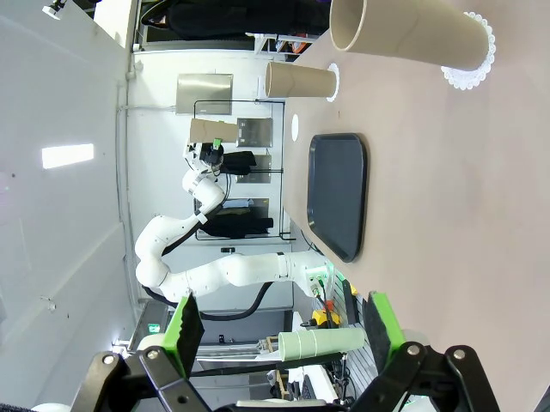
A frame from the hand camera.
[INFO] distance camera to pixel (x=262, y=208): 446 cm
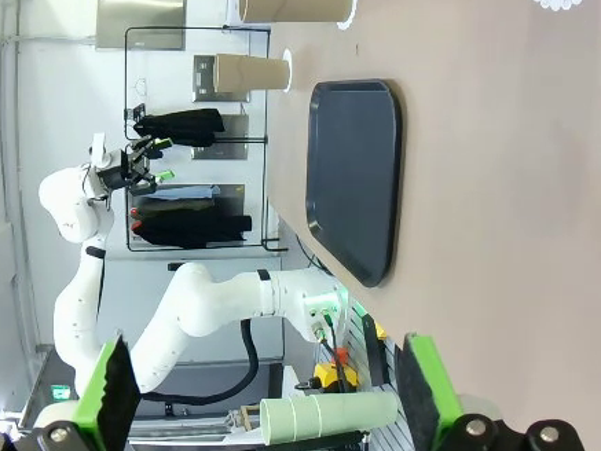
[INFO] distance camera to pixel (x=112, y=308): 439 cm
